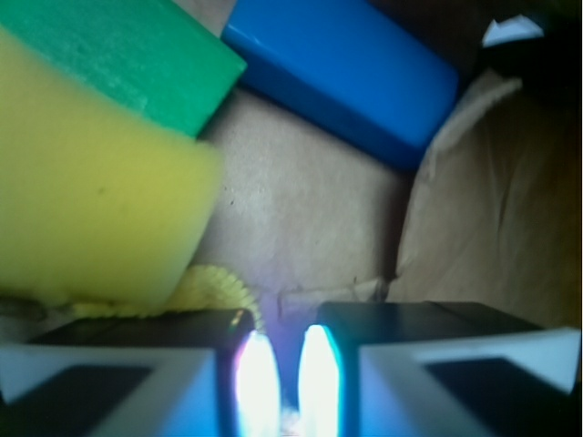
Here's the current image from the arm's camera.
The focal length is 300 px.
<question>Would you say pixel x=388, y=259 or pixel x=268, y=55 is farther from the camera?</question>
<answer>pixel x=388, y=259</answer>
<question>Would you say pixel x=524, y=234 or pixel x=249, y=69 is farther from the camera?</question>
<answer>pixel x=524, y=234</answer>
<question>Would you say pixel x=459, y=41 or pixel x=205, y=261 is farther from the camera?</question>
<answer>pixel x=459, y=41</answer>
